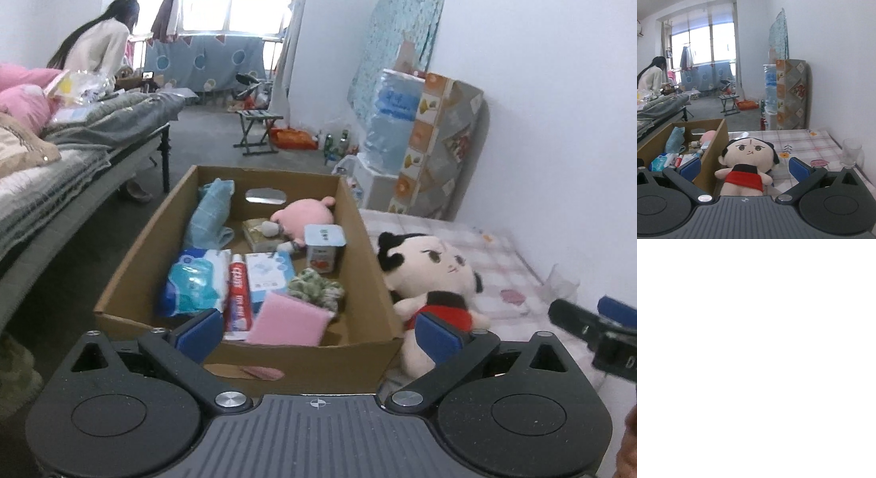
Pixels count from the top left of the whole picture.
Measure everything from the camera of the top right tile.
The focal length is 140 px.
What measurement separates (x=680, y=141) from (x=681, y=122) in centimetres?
9.3

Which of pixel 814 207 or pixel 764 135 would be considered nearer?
pixel 814 207

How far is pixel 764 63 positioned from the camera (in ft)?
7.928

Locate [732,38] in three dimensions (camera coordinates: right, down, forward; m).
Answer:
(-0.621, -2.241, 3.310)

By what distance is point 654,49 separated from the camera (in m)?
2.206

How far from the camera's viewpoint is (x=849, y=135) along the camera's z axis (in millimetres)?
454

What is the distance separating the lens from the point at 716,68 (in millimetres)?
3615

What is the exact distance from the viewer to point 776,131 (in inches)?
25.65

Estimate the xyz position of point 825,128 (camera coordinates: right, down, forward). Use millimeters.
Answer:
(365, 44, 660)

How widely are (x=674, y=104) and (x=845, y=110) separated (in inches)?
49.70

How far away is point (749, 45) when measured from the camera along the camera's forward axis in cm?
232.1

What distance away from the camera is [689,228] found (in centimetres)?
3.3

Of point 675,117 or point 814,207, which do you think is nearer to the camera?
point 814,207

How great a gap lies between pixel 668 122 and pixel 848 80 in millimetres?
1380

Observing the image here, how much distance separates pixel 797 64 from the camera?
0.744 m

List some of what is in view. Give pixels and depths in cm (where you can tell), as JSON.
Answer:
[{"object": "empty glass", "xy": [850, 152]}, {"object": "cardboard box", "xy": [716, 147], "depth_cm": 40.8}, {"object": "checked cloth", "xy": [810, 145], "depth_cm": 52.4}]

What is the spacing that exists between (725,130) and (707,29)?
391.3 centimetres

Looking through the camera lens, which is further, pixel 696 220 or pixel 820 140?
pixel 820 140
